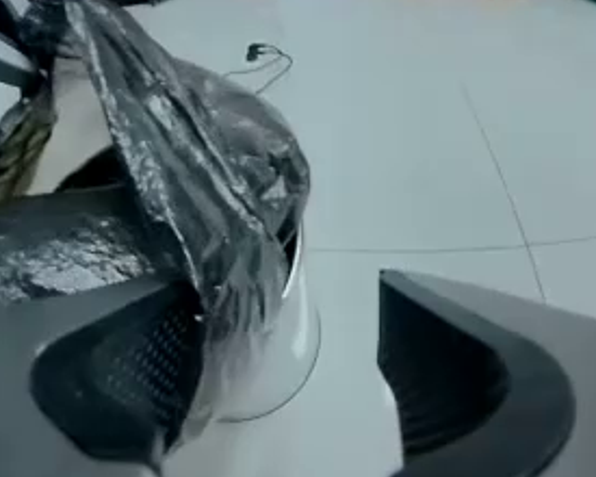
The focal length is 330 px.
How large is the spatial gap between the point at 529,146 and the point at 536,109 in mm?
151

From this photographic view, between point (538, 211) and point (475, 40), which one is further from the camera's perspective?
point (475, 40)

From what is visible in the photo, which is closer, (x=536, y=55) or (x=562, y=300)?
(x=562, y=300)

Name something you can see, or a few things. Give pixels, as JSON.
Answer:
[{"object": "white wastebasket", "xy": [282, 315]}, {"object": "bag film", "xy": [180, 144]}]

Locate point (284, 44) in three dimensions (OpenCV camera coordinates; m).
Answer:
(-0.043, -0.608, 0.913)

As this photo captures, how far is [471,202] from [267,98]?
54.4cm

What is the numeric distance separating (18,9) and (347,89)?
0.736 m

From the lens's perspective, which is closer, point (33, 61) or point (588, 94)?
point (33, 61)

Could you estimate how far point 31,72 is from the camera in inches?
7.01

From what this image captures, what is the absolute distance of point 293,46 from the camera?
2.973 ft

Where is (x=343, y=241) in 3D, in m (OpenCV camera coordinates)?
(0.078, 0.007, 0.580)

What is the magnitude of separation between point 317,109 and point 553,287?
61.3cm

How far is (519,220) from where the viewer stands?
1.827 ft

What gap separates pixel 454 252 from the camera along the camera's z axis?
0.547 metres

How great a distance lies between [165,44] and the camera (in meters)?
0.991

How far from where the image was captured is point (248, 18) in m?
1.040

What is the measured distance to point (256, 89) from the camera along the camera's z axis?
806mm

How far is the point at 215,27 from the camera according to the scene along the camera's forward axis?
1026 mm
